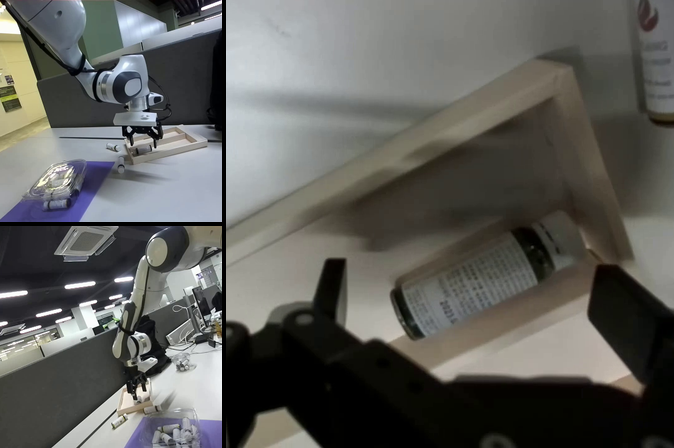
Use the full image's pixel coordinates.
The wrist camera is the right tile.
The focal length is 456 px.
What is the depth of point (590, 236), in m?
0.190
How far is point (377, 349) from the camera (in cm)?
9.6
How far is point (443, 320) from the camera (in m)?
0.184
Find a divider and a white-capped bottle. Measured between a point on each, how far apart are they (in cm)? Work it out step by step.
Divider: pixel (502, 324), depth ≈ 19.4 cm
White-capped bottle: pixel (468, 285), depth ≈ 18.1 cm
Offset across the image ≈ 2.5 cm
Depth offset = 19.4 - 18.1 = 1.3 cm
Total distance = √(offset across the image² + depth offset²) = √(2.5² + 1.3²) = 2.8 cm
